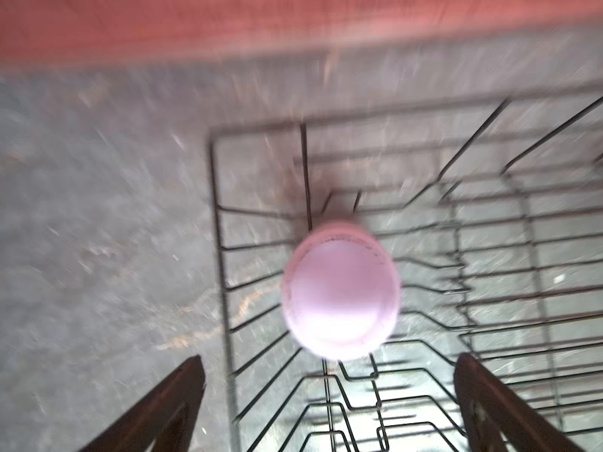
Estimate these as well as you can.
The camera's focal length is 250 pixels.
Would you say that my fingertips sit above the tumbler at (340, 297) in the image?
no
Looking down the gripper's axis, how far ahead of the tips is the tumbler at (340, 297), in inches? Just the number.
1.4
